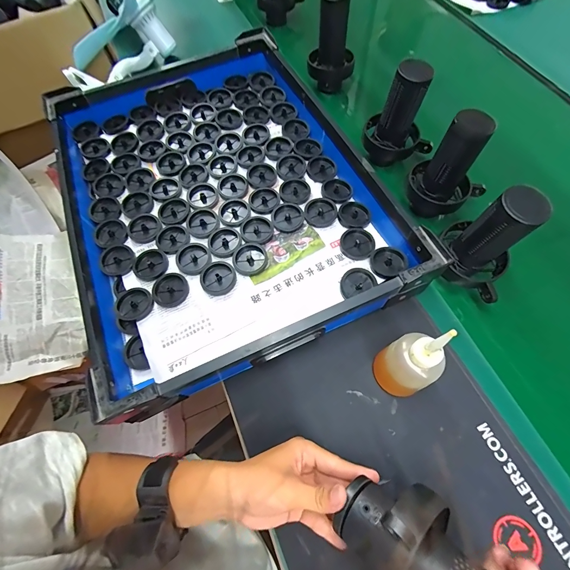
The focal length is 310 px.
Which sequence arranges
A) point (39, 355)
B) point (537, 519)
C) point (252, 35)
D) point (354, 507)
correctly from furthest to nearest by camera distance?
point (39, 355), point (252, 35), point (537, 519), point (354, 507)

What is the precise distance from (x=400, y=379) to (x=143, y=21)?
90.5cm

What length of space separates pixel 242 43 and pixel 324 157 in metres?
0.314

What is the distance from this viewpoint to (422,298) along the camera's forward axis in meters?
0.463

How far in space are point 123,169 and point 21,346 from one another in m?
0.552

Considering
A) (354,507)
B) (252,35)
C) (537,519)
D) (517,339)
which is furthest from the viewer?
(252,35)

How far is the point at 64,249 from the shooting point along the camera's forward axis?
762 millimetres

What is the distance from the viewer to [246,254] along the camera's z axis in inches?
19.22

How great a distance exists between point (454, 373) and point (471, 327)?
13.7 centimetres

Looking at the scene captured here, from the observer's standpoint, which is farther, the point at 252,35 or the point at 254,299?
the point at 252,35

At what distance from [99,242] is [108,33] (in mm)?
581

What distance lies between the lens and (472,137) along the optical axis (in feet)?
1.388

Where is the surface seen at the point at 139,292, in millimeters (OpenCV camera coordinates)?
(-220, 12, 469)

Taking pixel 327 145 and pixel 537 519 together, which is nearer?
pixel 537 519

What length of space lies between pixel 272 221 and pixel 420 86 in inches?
11.92

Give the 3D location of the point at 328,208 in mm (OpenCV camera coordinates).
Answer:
(72, -127, 513)

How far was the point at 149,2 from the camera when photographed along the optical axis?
69.7 centimetres

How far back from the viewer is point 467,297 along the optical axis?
49.9 centimetres

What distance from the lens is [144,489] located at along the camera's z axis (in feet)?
1.005

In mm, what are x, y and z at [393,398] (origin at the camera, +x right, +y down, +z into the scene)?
(142, 147, 405)

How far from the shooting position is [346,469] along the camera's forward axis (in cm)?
30.7

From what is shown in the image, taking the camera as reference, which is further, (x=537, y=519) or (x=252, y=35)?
(x=252, y=35)

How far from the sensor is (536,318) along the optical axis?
19.45 inches
